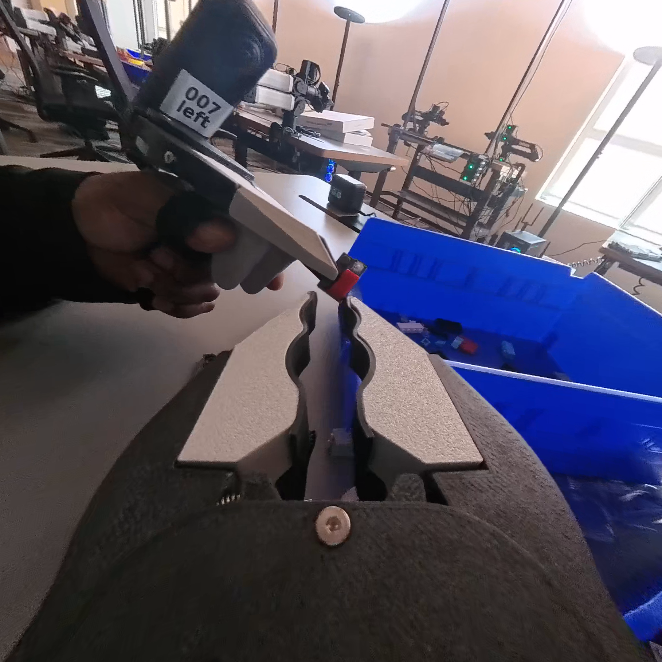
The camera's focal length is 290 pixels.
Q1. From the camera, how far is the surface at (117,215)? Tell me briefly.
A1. Estimated at 18 cm.

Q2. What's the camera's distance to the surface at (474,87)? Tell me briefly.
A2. 309 cm from the camera.

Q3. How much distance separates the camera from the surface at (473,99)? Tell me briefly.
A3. It's roughly 313 cm from the lens.

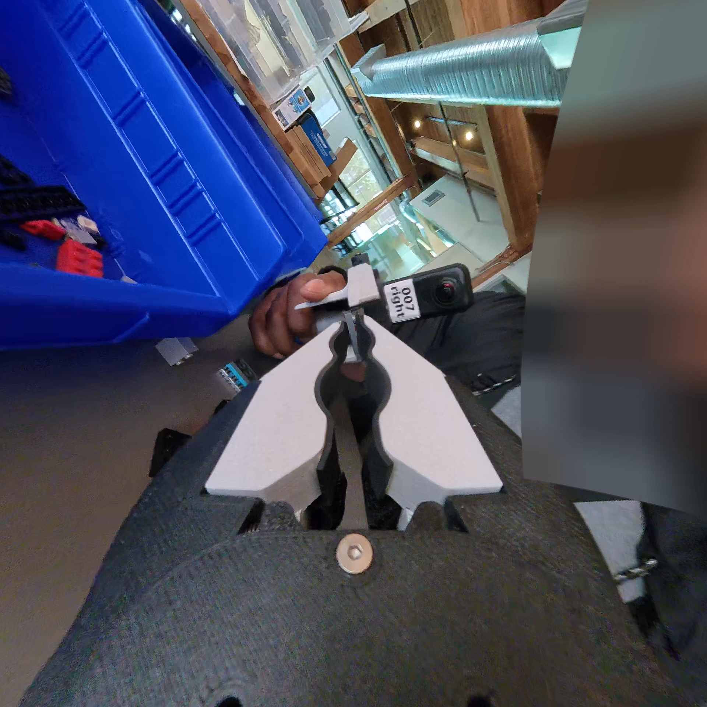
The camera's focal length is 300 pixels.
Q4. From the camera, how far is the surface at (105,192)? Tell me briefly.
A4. Estimated at 19 cm.

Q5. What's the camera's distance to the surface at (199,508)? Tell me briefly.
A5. 6 cm from the camera.

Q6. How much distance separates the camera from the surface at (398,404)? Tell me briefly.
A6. It's roughly 9 cm from the lens.

